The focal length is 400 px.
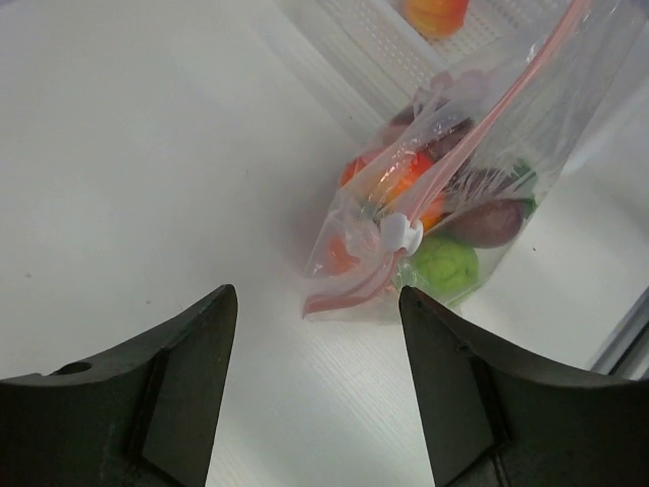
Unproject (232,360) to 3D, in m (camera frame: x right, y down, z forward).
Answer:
(-0.086, 0.104, 0.363)

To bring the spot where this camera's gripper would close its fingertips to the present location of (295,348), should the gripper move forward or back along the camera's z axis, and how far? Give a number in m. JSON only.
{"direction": "forward", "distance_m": 0.226}

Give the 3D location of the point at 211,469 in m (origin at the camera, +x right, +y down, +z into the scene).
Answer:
(-0.098, 0.190, 0.335)

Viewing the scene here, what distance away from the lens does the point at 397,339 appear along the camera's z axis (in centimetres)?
39.6

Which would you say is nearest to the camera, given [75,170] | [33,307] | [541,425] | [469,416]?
[541,425]

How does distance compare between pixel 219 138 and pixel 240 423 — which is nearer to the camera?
pixel 240 423

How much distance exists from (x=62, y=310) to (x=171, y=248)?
0.355 ft

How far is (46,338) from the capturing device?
34.2 cm

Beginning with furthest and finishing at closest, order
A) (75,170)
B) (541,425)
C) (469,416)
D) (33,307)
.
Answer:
1. (75,170)
2. (33,307)
3. (469,416)
4. (541,425)

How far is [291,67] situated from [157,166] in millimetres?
195

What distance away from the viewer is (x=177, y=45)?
17.60 inches

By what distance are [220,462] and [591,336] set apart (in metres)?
0.411

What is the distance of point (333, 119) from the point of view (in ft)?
1.491

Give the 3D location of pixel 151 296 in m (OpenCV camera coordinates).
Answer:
(-0.163, 0.046, 0.367)

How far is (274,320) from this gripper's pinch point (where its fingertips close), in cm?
24.1

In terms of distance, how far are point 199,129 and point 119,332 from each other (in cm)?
22.1

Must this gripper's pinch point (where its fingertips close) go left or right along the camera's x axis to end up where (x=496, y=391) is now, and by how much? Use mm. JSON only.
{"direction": "right", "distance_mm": 33}

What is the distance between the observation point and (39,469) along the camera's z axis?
0.052m

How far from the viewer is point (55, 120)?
39.8 centimetres

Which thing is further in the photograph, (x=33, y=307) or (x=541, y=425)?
(x=33, y=307)

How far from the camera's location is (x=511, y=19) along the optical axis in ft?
1.789

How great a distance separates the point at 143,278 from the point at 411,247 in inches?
11.61

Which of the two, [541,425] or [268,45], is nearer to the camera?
[541,425]

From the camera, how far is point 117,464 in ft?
0.224

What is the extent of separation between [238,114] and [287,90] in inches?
2.55

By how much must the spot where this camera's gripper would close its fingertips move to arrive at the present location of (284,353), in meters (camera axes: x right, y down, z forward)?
(-0.037, 0.081, 0.223)

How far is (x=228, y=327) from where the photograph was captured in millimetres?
136
